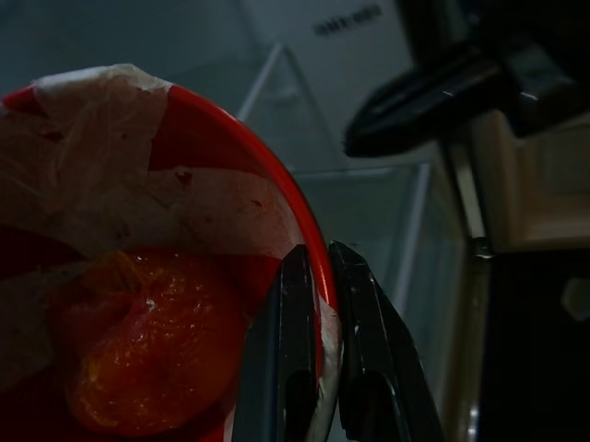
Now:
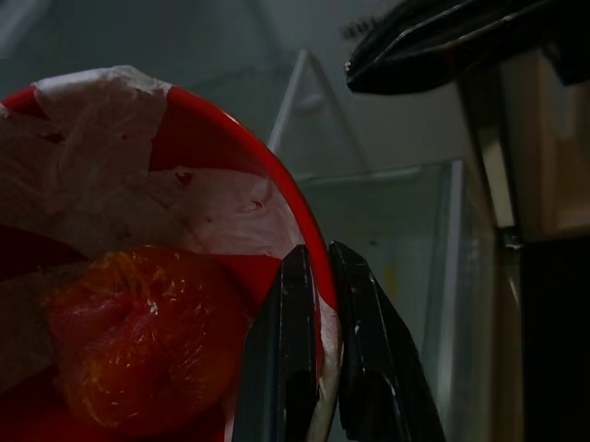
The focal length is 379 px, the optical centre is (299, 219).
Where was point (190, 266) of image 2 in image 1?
moved
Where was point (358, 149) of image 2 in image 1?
[332, 146]
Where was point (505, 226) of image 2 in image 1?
[477, 236]
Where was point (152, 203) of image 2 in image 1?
moved
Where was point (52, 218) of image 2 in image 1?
moved
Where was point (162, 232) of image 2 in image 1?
moved
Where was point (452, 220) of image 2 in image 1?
[411, 218]
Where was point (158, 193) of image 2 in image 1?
moved
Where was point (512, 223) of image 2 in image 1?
[482, 234]
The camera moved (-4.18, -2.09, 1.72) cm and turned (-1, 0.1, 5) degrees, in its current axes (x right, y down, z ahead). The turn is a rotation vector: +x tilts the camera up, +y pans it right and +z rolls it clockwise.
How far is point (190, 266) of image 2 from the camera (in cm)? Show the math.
In image 1: it moved, so can't triangulate
Depth by eye ≈ 12.8 cm
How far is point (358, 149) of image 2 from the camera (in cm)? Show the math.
In image 1: (332, 146)
Lens distortion: small
Corrected for the turn = (332, 146) rotated by (1, -0.1, -5) degrees = (325, 137)
Shift in x = 325 - 358 = -33 px
Pixels from centre = 325 - 299 = 26 px
Depth = (focal length · move right - pixels from centre · move ahead) / shift = (379 · (-4.18) - 26 · 1.72) / (-33) = (-1584.22 - 44.72) / (-33) = -1628.94 / (-33) = 49.4 cm
